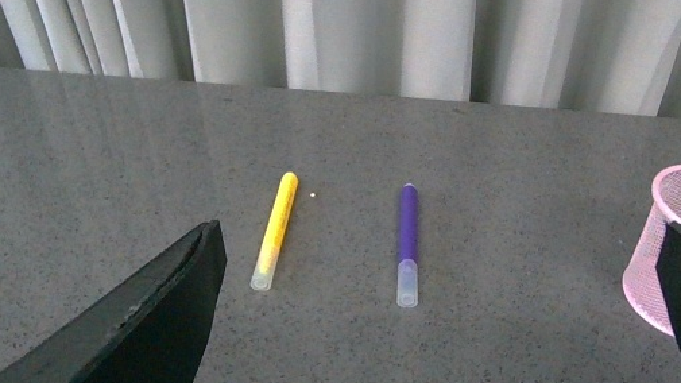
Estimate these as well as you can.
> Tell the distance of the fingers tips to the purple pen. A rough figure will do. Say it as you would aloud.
Thirteen inches.
